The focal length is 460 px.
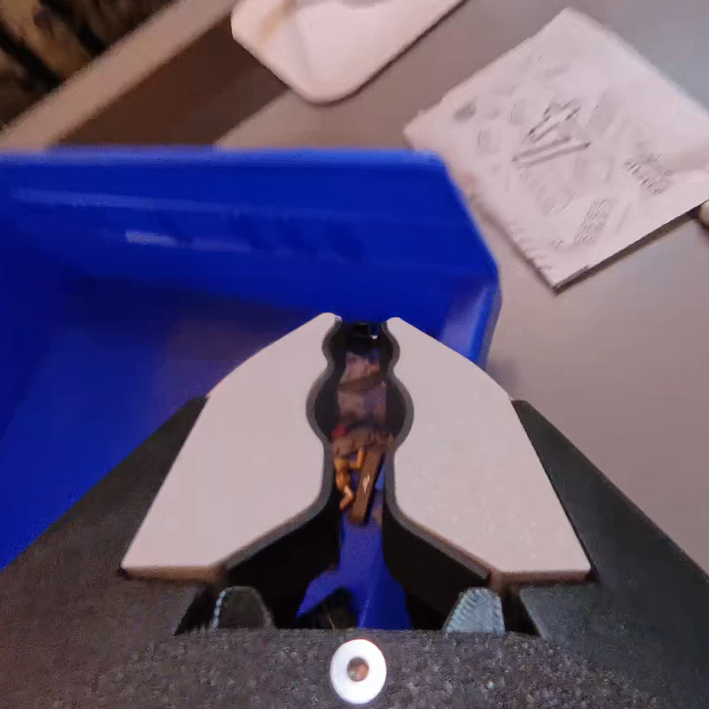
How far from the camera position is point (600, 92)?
22.3cm

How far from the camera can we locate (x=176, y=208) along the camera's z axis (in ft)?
0.651

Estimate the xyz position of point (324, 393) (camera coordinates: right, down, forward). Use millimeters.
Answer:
(-6, 8, 99)

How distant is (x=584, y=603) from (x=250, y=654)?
0.042 metres

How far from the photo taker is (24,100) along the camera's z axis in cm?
204.7

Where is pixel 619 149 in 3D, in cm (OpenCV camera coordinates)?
(12.6, -9.7, 21.3)

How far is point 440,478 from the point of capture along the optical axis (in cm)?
7.6

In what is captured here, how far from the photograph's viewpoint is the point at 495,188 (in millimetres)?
230

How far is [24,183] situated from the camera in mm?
228

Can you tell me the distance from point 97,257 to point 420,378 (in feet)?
0.837

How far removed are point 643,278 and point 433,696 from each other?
201 millimetres

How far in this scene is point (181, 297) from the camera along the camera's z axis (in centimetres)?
28.3

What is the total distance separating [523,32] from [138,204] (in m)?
0.238

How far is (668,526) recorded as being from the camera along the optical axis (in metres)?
0.162

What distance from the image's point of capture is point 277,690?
4.7 centimetres

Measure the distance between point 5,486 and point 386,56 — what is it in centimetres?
35.4

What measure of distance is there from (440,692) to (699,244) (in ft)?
0.710

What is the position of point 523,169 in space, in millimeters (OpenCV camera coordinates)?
(85, -93, 228)
